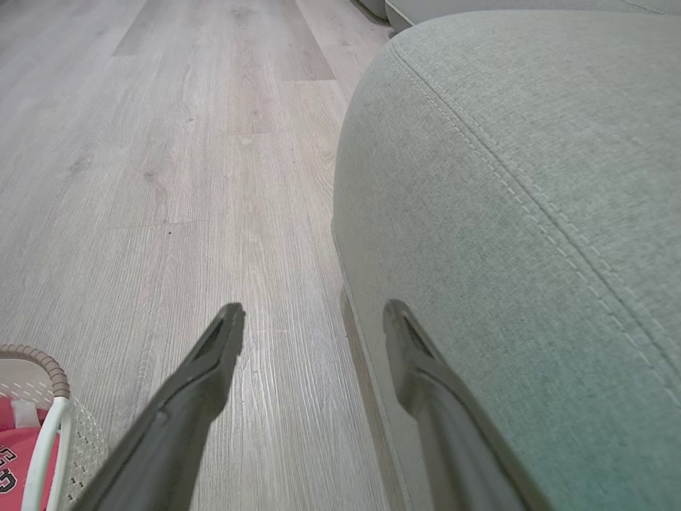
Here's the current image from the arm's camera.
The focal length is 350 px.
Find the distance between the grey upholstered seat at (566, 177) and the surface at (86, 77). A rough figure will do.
roughly 1400 mm
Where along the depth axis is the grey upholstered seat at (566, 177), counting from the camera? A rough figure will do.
roughly 165 mm
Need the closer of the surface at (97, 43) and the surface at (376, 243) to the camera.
the surface at (376, 243)
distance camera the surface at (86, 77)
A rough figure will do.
roughly 1067 mm
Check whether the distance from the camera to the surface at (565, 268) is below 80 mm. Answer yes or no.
no
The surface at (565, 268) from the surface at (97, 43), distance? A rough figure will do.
roughly 1756 mm
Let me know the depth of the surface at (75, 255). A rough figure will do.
roughly 564 mm
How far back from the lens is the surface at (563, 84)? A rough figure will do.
roughly 201 mm
